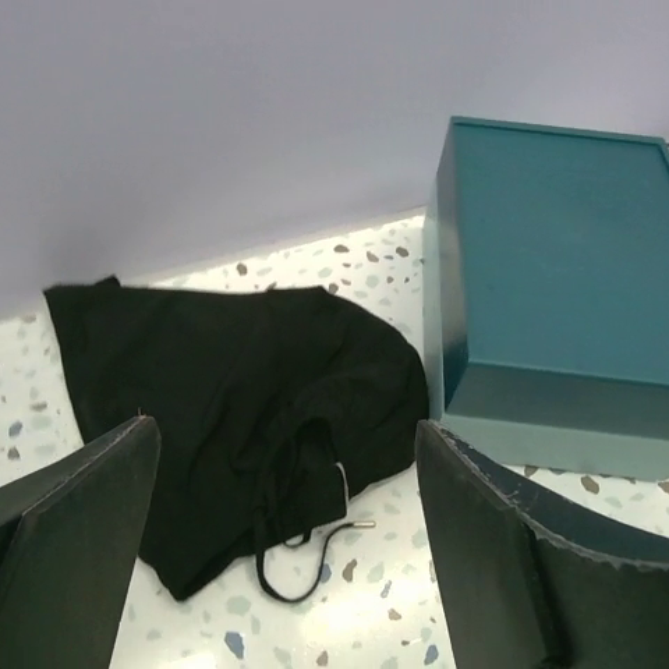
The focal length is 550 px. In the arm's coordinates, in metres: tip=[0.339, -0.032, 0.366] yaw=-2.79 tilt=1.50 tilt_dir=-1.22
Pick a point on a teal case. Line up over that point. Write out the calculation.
Teal case: at (587, 328)
Where the gripper would land: (295, 642)
Error right in the image ≈ 0.228 m
Error up in the image ≈ 0.195 m
Image right, in the arm's axes = (cos(yaw), sin(yaw)) = (cos(-2.79), sin(-2.79)) = (-0.939, -0.344)
Image up, in the arm's axes = (-sin(yaw), cos(yaw)) = (0.344, -0.939)
Move = error right * image right + error up * image up = 0.228 * (-0.939, -0.344) + 0.195 * (0.344, -0.939) = (-0.147, -0.262) m
Target = tip + move = (0.339, -0.032) + (-0.147, -0.262) = (0.192, -0.294) m
Length of the move = sqrt((-0.147)^2 + (-0.262)^2) = 0.300 m
Lined up to begin with (within 0.02 m)? 0.300 >= 0.02, so no
